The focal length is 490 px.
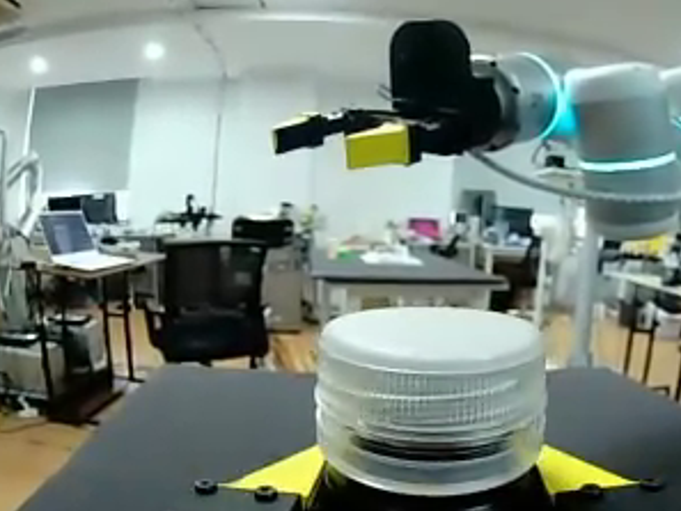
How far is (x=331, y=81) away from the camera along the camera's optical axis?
3.870 meters

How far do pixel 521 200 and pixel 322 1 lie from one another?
8.864 ft

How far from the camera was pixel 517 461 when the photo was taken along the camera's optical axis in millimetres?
82

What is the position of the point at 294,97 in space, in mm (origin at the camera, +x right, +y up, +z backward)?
(-402, 1292, -3849)

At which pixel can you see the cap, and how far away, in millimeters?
(429, 399), 79 millimeters

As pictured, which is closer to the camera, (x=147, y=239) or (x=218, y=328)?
(x=218, y=328)

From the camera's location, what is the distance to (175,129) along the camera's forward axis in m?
3.789

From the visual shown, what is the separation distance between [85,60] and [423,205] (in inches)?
121.92

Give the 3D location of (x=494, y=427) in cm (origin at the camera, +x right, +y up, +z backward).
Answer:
(2.6, -3.1, -7.9)

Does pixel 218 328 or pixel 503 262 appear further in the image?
pixel 503 262

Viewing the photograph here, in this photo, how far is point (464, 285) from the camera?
5.216 ft

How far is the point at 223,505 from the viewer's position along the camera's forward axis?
0.255ft

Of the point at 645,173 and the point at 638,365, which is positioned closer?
the point at 645,173

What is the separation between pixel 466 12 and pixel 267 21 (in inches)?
49.58

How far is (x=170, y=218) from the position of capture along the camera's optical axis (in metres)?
3.270

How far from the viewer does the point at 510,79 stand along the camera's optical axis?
0.396 m

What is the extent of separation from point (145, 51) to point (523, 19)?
104.82 inches

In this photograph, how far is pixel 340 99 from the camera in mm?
3877
